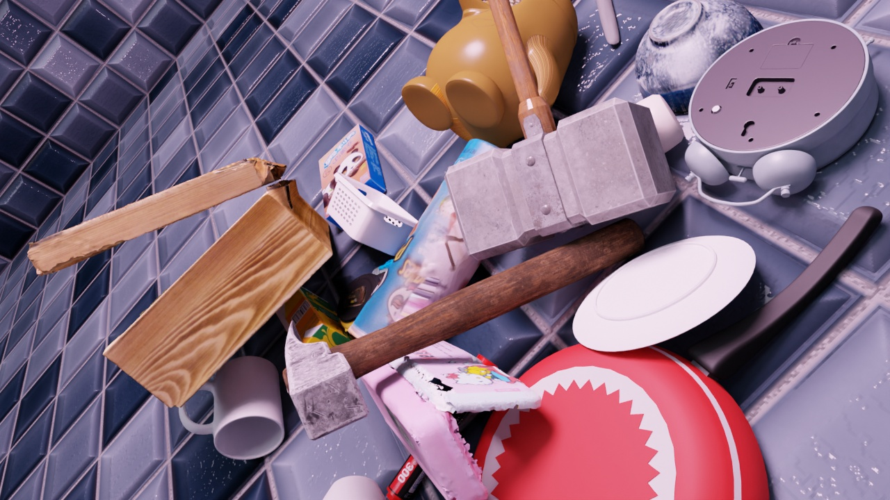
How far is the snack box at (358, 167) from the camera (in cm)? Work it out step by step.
Opposite edges: (360, 125), (339, 228)
True size across the line of sight: about 14.8 cm
Size in pixels = sqrt((360 - 339)^2 + (228 - 125)^2) = 105 px
Focal length: about 640 px
Distance from the camera = focal length * true size / size in pixels = 640 * 14.8 / 105 = 90.2 cm
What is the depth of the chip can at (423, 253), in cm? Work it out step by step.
Opposite edges: (495, 146), (355, 338)
True size across the line of sight: about 23.5 cm
Size in pixels = sqrt((495 - 355)^2 + (338 - 146)^2) = 238 px
Distance from the camera = focal length * true size / size in pixels = 640 * 23.5 / 238 = 63.2 cm
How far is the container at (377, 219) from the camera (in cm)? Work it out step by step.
Opposite edges: (331, 195), (409, 234)
True size across the line of sight: about 10.6 cm
Size in pixels = sqrt((409 - 331)^2 + (234 - 195)^2) = 87 px
Distance from the camera = focal length * true size / size in pixels = 640 * 10.6 / 87 = 78.0 cm
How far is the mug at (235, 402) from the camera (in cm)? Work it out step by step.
Opposite edges: (177, 408), (282, 408)
True size across the line of sight: about 11.8 cm
Size in pixels = 282 - 177 = 105 px
Distance from the camera = focal length * true size / size in pixels = 640 * 11.8 / 105 = 71.9 cm
